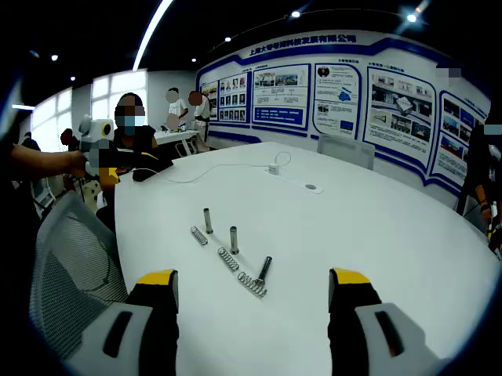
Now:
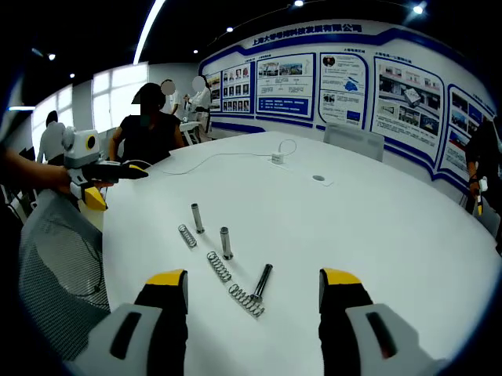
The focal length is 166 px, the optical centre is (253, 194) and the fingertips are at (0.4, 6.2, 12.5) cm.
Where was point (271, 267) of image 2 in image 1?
[271, 259]
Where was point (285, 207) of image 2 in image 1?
[281, 212]
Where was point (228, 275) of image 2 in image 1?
[236, 265]
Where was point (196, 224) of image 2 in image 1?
[206, 226]
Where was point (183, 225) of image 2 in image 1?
[194, 227]
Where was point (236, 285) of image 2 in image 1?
[243, 272]
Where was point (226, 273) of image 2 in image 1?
[234, 264]
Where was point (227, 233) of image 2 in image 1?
[235, 232]
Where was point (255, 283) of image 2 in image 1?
[259, 270]
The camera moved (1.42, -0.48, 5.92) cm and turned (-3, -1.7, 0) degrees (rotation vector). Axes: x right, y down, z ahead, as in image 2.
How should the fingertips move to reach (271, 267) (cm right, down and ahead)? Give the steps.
In image 1: (271, 259)
Lens distortion: small
Without the rotation = (271, 259) rotated by (3, 1.7, 0) degrees = (276, 249)
Shift in y = 249 - 267 = -18 px
Pixels from centre = 249 - 194 = 55 px
Depth = (focal length × move down - pixels from centre × move ahead) / shift = (166 × (-0.48) - 55 × 5.92) / (-18) = (-79.68 - 325.6) / (-18) = -405.28 / (-18) = 22.5 cm
Right of the camera ≈ 2.6 cm
Down from the camera ≈ 10.9 cm
Offset = (right, down, depth) - fingertips = (2.6, 10.9, 22.5) - (0.4, 6.2, 12.5) = (2.2, 4.7, 10.0) cm
Between the fingers? no
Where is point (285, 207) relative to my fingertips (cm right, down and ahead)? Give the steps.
In image 1: (281, 212)
Lens distortion: small
Without the rotation = (281, 212) rotated by (3, 1.7, 0) degrees = (286, 203)
Shift in y = 203 - 207 = -4 px, too small to triangulate
Depth by eye ≈ 36.4 cm
Right of the camera = (x - centre x) × depth / focal length = (285 - 253) × 36.4 / 166 = 7.0 cm
Down from the camera = (y - centre y) × depth / focal length = (207 - 194) × 36.4 / 166 = 2.9 cm
Offset = (right, down, depth) - fingertips = (7.0, 2.9, 36.4) - (0.4, 6.2, 12.5) = (6.6, -3.3, 23.9) cm
Between the fingers? no
